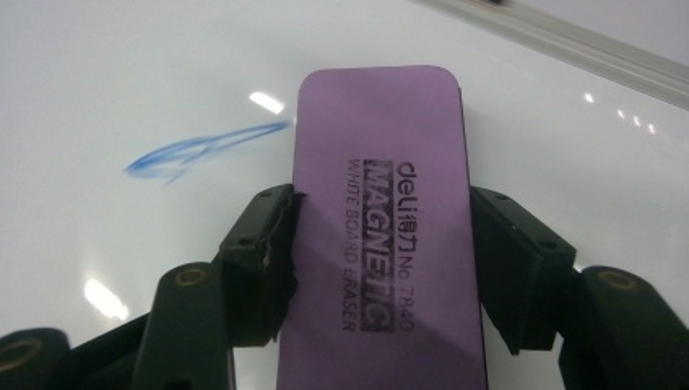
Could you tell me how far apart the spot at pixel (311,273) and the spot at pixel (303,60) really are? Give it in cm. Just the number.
10

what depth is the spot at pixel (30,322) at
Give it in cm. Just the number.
12

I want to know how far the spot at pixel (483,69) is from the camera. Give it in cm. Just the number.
14

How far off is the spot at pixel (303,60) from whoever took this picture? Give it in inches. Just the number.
6

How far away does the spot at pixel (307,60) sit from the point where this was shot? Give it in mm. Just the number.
148

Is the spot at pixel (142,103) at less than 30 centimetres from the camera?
Yep

